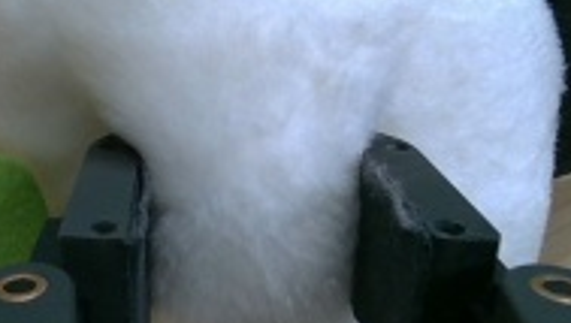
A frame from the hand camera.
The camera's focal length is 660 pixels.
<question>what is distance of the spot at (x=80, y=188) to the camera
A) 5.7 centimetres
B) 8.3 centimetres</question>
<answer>B</answer>
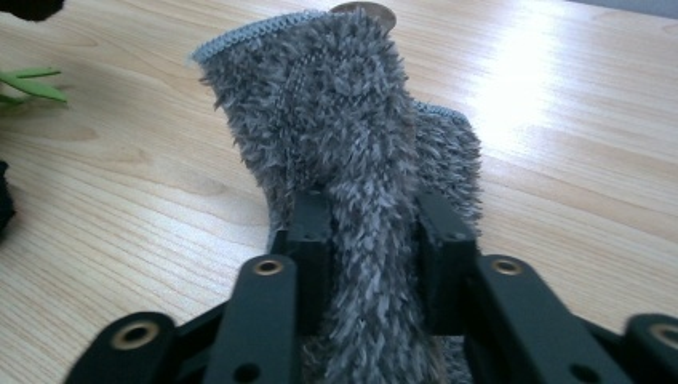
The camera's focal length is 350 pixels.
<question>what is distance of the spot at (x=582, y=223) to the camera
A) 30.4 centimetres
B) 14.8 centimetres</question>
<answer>B</answer>
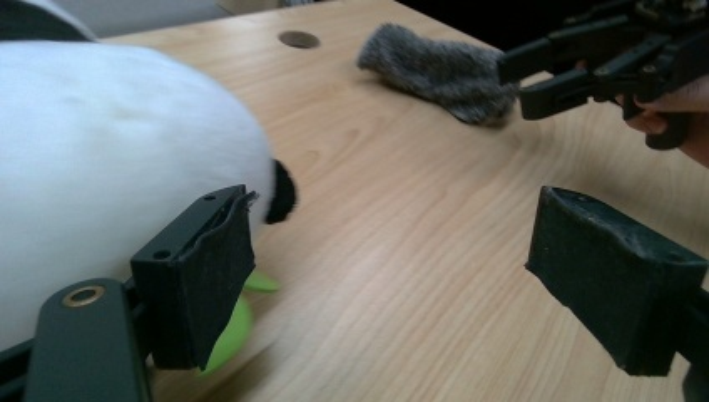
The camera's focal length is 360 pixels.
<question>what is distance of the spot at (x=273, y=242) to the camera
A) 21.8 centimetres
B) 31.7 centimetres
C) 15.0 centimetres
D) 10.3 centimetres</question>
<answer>A</answer>
